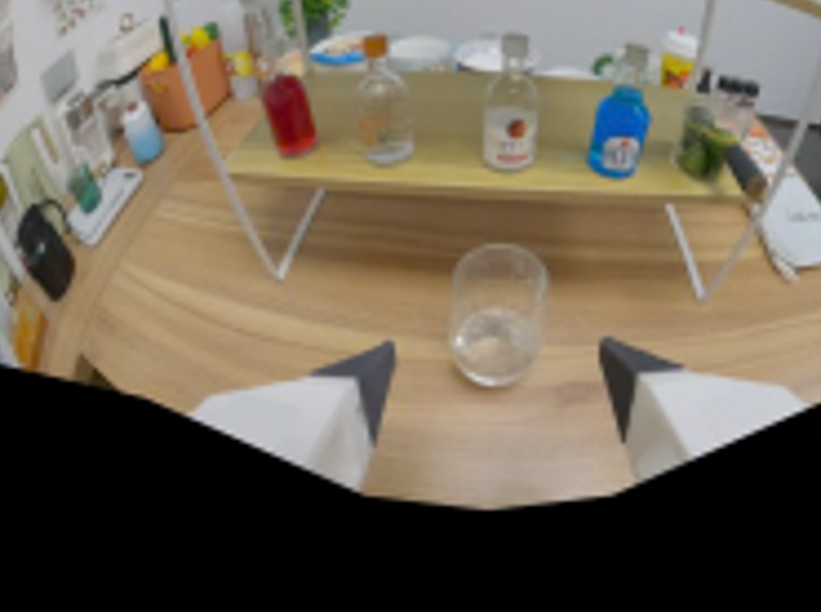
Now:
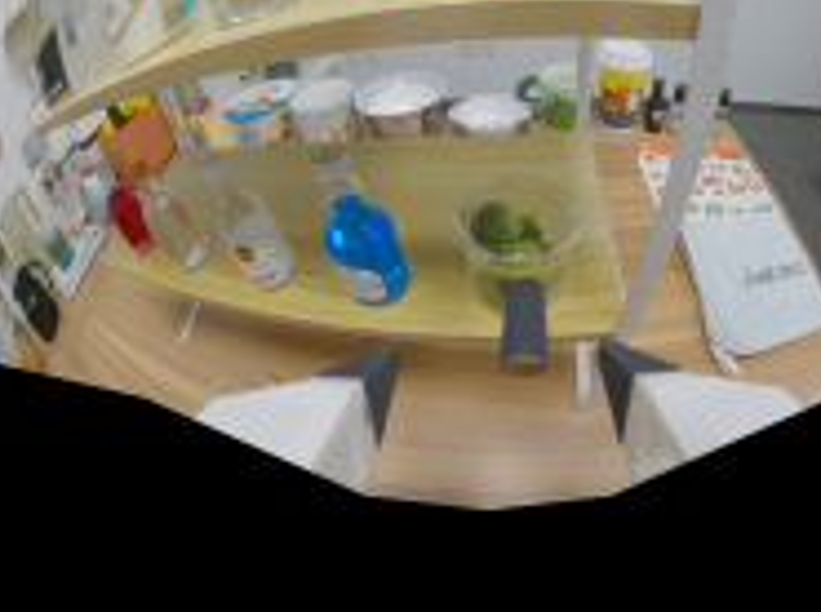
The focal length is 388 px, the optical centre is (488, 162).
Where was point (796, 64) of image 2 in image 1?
[792, 80]
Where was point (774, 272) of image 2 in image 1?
[805, 216]
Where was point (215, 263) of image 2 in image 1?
[424, 157]
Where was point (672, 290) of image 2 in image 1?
[738, 222]
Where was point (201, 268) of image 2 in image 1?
[407, 161]
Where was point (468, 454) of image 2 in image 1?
[625, 344]
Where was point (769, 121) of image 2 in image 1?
hidden
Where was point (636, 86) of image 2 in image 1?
[693, 71]
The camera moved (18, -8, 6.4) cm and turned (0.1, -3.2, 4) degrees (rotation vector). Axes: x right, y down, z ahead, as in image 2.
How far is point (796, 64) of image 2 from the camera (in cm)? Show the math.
Same point in image 1: (792, 80)
Lens distortion: too large to triangulate
Depth ≈ 183.4 cm
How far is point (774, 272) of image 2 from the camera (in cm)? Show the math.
Same point in image 1: (805, 216)
Lens distortion: too large to triangulate
Depth ≈ 34.7 cm
